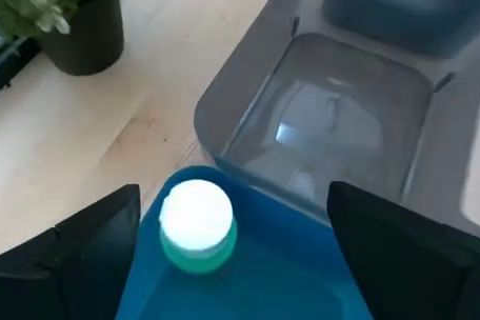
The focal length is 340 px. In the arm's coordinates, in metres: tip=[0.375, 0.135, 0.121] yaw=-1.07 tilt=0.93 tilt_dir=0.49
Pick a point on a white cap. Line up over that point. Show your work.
White cap: at (198, 217)
Spot straight below the gripper: (228, 213)
Error right in the picture ≈ -0.011 m
Error up in the picture ≈ -0.002 m
Picture right, in the arm's axes = (cos(yaw), sin(yaw)) = (cos(-1.07), sin(-1.07)) = (0.480, -0.877)
Picture up, in the arm's axes = (-sin(yaw), cos(yaw)) = (0.877, 0.480)
Move = error right × picture right + error up × picture up = -0.011 × (0.480, -0.877) + (-0.002) × (0.877, 0.480) = (-0.007, 0.009) m
Target = tip + move = (0.375, 0.135) + (-0.007, 0.009) = (0.368, 0.144) m
Distance to move = √((-0.007)² + 0.009²) = 0.011 m
Lined up already (within 0.02 m)? 0.011 < 0.02, so yes
